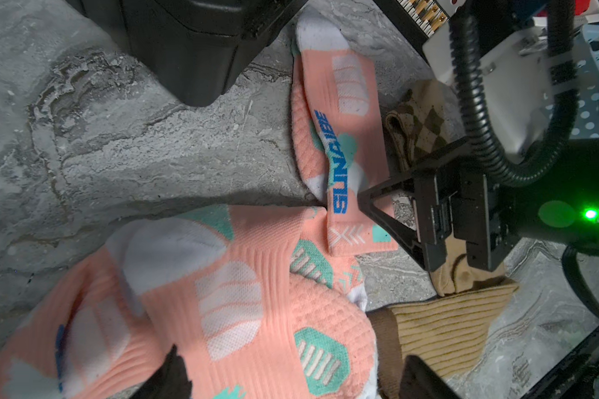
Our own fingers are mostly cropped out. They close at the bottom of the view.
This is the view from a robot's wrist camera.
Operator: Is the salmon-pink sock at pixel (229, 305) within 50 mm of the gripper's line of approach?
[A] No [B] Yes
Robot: A
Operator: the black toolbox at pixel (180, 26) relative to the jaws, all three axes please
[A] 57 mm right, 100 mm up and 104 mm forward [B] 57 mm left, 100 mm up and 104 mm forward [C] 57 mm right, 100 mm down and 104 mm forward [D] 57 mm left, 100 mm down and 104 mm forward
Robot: B
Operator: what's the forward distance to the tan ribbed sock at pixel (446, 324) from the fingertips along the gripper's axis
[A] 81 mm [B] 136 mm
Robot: B
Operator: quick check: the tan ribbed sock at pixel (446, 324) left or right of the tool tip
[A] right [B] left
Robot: A
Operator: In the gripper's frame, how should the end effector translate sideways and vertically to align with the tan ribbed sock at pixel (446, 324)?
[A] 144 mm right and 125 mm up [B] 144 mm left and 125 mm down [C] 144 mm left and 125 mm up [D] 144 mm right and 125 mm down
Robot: D
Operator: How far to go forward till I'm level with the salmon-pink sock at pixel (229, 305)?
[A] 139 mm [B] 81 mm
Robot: B
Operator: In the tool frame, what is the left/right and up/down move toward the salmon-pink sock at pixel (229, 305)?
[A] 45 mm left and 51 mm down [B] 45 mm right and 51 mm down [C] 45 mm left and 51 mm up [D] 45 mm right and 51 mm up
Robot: A
